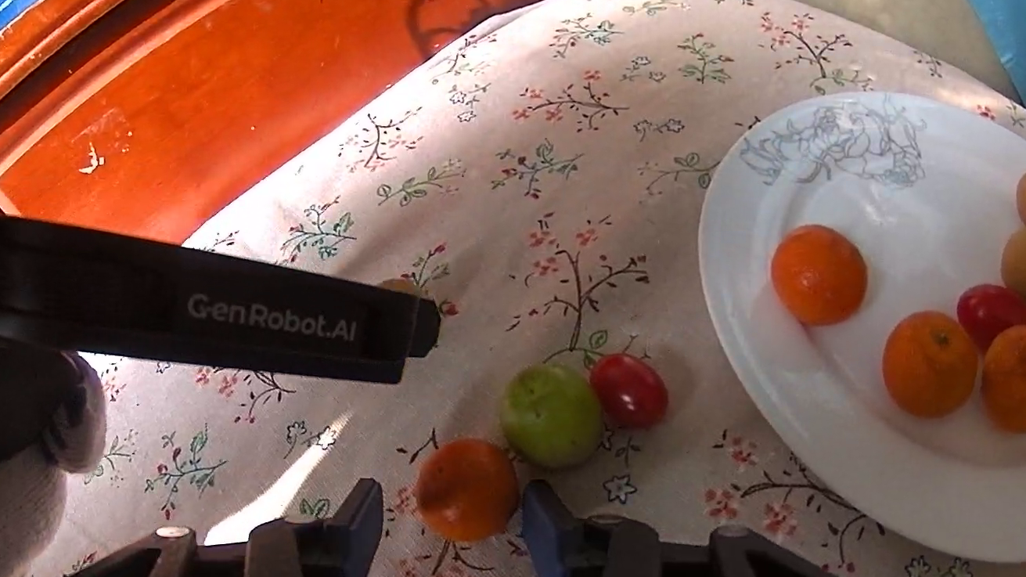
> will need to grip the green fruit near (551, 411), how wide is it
about 2.8 cm
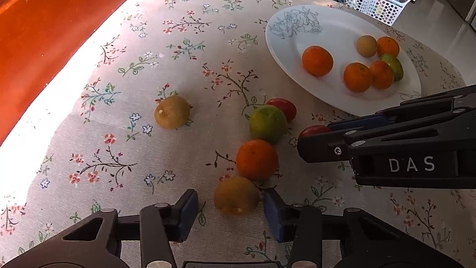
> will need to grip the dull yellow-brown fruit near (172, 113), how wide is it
about 2.9 cm
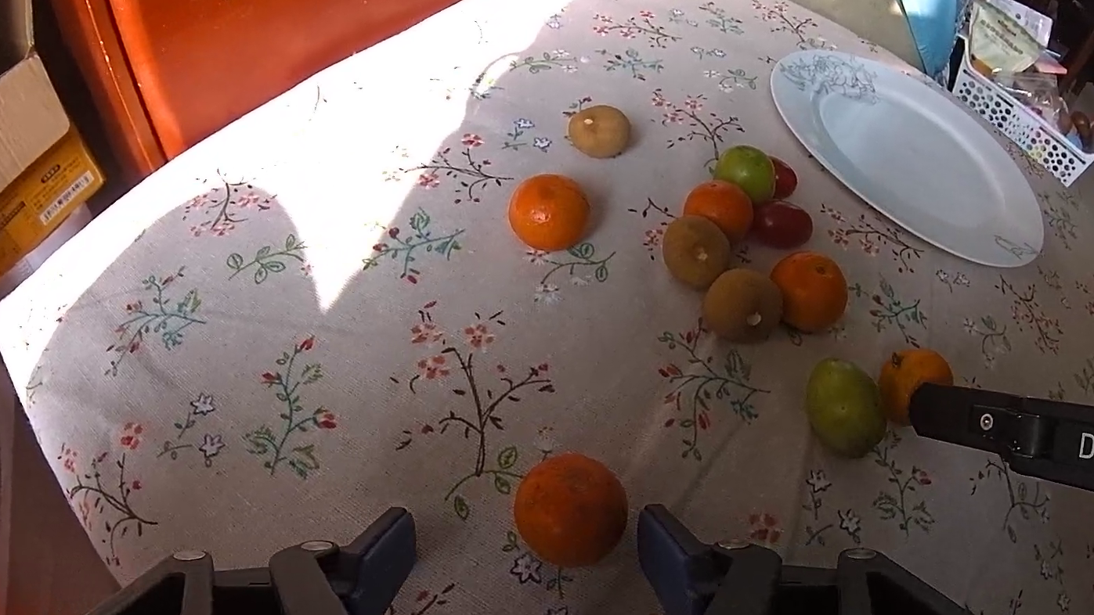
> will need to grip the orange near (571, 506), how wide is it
about 3.1 cm
